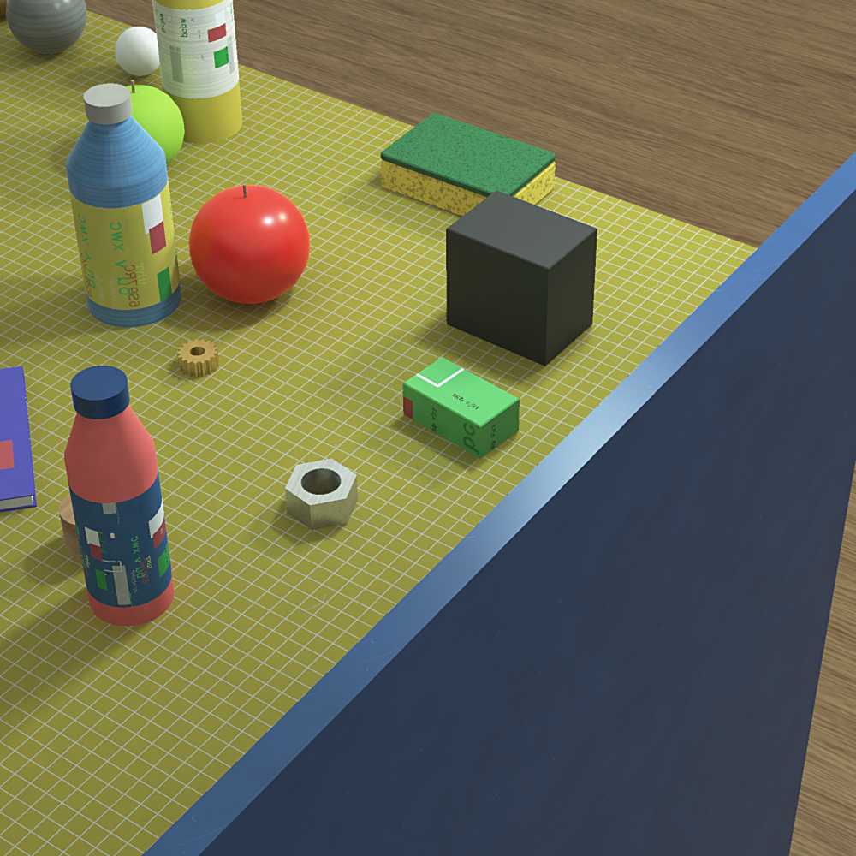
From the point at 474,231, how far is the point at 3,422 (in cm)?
32.9

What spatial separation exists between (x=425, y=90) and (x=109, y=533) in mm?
2241

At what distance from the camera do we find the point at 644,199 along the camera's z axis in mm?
2931

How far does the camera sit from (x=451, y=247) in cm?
127.4

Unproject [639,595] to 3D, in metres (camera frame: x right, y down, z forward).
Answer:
(0.128, 0.101, 1.163)

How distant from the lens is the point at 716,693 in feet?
4.504

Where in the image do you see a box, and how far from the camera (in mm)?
(460, 407), 1206 mm

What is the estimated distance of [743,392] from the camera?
118.5cm

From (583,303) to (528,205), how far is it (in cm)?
7.6

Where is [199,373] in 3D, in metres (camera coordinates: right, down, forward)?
(-0.152, -0.036, 1.277)

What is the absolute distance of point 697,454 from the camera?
3.793ft

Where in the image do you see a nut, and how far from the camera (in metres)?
[321,483], 1.179 metres

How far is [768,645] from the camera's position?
1440mm

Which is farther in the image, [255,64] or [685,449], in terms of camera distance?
[255,64]

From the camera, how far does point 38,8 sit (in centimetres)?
157.5

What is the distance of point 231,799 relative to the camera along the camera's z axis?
84.5 cm

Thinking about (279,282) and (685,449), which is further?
(279,282)

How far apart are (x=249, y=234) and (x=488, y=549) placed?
40.2 cm

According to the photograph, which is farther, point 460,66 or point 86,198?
point 460,66
